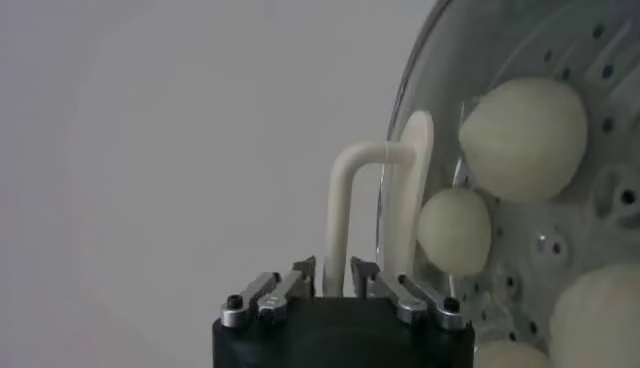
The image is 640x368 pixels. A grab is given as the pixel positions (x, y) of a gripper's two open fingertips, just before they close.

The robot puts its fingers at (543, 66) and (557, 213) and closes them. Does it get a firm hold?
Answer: No

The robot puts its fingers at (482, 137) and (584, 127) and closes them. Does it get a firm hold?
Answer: Yes

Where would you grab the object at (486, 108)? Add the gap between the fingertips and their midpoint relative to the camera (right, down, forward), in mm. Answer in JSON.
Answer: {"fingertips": [[489, 194], [555, 77]], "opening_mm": 88, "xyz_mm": [128, -27, 213]}

